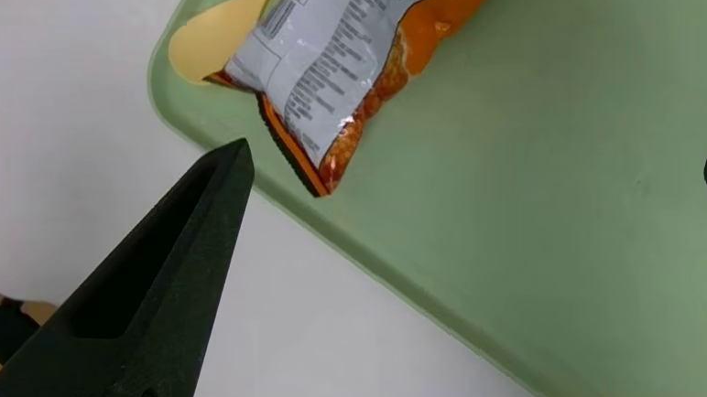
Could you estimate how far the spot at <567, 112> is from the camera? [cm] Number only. 28.5
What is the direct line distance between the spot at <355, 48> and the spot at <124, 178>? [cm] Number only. 19.3
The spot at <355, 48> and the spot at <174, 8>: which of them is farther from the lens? spot at <174, 8>
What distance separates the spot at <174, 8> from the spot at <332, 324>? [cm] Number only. 21.0
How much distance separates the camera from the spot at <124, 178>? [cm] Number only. 38.4
